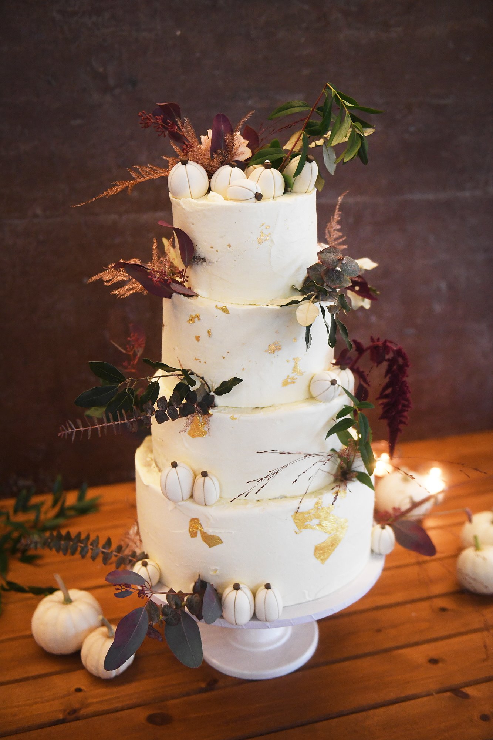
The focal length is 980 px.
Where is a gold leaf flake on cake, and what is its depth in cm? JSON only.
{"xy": [322, 524], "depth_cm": 102.4}
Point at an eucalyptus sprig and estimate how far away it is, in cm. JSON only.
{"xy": [320, 132], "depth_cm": 97.3}
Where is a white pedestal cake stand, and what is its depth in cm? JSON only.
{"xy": [278, 635], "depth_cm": 115.2}
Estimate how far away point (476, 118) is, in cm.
149.7
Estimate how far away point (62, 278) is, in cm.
142.0
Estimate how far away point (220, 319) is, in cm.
97.5
